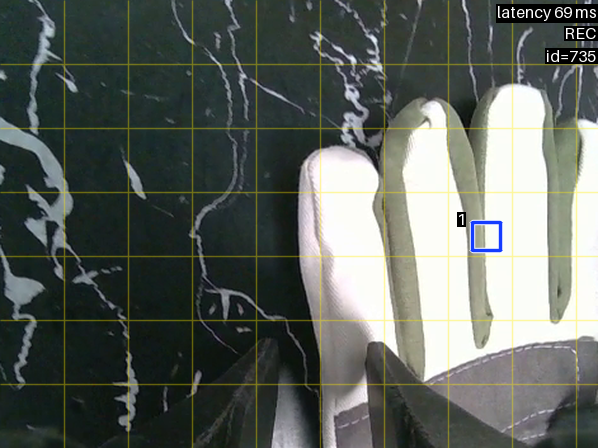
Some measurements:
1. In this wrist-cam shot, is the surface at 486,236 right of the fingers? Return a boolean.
true
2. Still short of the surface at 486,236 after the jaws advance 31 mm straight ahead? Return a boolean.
true
